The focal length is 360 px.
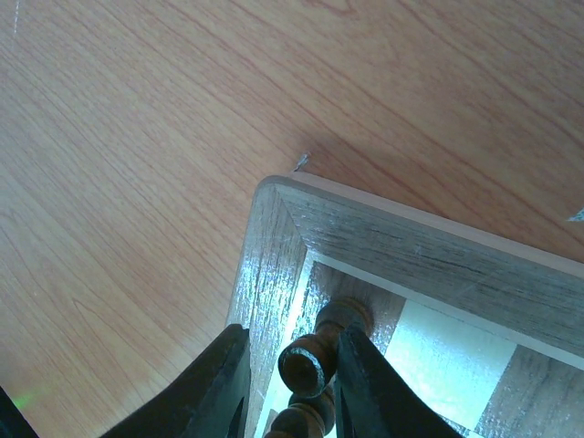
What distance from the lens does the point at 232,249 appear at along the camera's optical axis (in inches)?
6.12

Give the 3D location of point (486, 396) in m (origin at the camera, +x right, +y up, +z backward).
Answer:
(0.054, -0.050, -0.099)

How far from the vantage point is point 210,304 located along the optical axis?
0.543 ft

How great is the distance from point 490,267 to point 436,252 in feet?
0.04

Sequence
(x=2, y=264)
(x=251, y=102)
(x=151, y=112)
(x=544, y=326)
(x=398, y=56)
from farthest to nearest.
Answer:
1. (x=2, y=264)
2. (x=151, y=112)
3. (x=251, y=102)
4. (x=398, y=56)
5. (x=544, y=326)

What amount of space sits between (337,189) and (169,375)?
0.14 metres

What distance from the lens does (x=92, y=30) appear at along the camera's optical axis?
0.17 metres

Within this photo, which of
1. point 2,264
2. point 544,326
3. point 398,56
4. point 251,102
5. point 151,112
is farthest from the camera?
point 2,264

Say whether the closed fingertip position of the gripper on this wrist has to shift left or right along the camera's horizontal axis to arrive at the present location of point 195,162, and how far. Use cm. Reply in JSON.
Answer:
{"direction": "left", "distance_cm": 4.3}

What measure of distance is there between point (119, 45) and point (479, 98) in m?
0.15

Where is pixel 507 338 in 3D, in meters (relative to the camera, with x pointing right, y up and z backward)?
(0.057, -0.032, -0.094)

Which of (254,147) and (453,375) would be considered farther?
(254,147)

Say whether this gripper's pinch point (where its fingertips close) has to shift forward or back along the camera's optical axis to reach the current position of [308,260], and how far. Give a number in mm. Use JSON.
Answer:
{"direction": "forward", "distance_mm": 19}

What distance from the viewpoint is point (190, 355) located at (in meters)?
0.18

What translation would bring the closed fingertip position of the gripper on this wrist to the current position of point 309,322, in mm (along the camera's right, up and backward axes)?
(5, -1, -23)

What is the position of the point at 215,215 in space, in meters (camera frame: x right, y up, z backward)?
(-0.033, 0.001, -0.156)

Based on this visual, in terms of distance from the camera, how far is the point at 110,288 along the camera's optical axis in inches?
7.55

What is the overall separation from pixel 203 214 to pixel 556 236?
0.13 meters

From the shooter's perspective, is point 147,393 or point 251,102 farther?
point 147,393

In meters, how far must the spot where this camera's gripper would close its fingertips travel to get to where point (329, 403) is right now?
0.03

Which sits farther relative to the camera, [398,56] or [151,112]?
[151,112]

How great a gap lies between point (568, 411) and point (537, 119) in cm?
8.0

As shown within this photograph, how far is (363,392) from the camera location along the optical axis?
0.06 metres

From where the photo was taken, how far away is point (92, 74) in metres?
0.17

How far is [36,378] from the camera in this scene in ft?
0.77

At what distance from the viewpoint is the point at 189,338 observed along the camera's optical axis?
0.17 metres

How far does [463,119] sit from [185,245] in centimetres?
12.4
